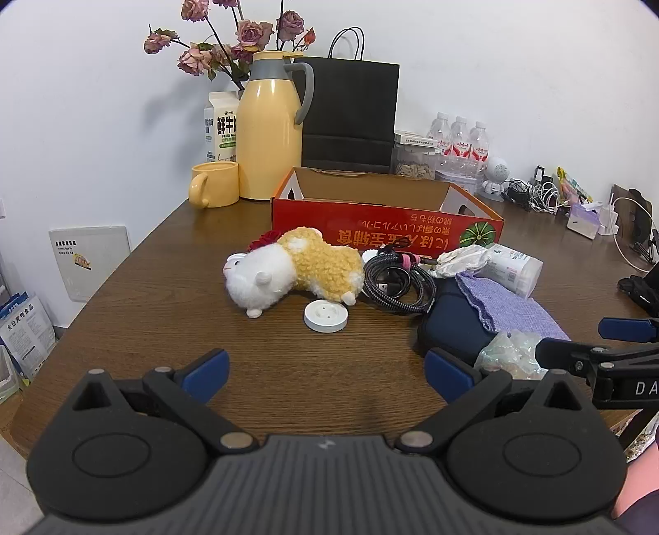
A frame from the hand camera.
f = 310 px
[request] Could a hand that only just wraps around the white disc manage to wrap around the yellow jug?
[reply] no
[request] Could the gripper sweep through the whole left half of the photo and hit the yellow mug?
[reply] yes
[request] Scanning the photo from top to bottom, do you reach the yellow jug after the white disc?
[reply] no
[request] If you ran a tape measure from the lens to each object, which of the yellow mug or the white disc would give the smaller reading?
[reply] the white disc
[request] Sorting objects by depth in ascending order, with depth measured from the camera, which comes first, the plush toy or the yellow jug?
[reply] the plush toy
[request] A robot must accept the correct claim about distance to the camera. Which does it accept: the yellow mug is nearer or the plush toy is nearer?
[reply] the plush toy is nearer
